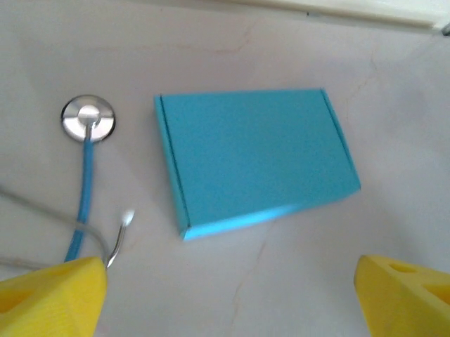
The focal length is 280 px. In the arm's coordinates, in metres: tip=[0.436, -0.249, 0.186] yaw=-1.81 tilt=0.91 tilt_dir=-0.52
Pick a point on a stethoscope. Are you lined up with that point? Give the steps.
Stethoscope: at (88, 116)
Going straight down, the gripper lands at: (165, 282)
Error right in the image ≈ -0.084 m
Error up in the image ≈ 0.141 m
Image right, in the arm's axes = (cos(yaw), sin(yaw)) = (cos(-1.81), sin(-1.81)) = (-0.237, -0.972)
Image up, in the arm's axes = (-sin(yaw), cos(yaw)) = (0.972, -0.237)
Move = error right · image right + error up · image up = -0.084 · (-0.237, -0.972) + 0.141 · (0.972, -0.237) = (0.157, 0.048) m
Goal = tip + move = (0.436, -0.249) + (0.157, 0.048) = (0.593, -0.201) m
Length of the move = √(0.157² + 0.048²) = 0.164 m
Lined up (within 0.02 m)? 0.164 ≥ 0.02, so no
